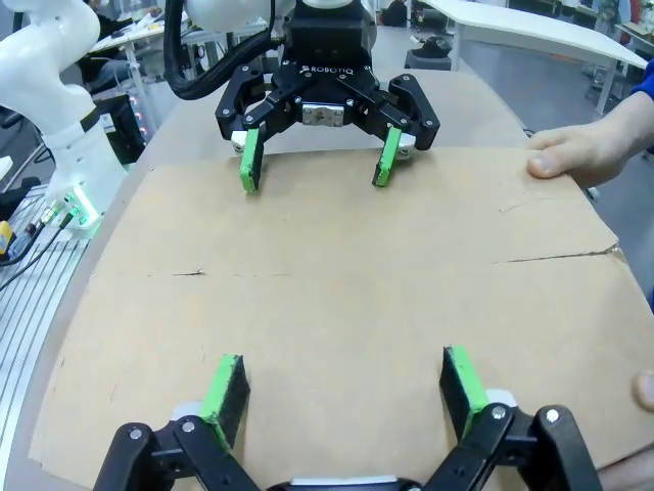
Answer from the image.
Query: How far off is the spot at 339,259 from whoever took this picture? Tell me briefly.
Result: 8.1 in or so.
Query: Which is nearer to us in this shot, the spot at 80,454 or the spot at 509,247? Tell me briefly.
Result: The spot at 80,454.
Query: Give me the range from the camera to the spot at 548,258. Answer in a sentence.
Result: It's 7.5 in away.
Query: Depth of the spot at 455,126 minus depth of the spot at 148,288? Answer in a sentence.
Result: I'd say 10.7 in.
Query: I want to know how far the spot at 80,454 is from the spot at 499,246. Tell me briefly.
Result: Best guess: 9.9 in.
